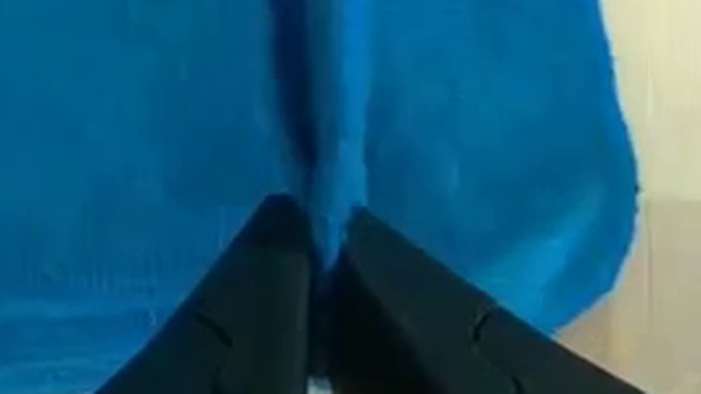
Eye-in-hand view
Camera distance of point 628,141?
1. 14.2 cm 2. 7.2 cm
1.

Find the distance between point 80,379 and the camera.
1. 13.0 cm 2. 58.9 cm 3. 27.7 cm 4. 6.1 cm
1.

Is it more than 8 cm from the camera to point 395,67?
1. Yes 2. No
1.

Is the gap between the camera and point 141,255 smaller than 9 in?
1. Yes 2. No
1.

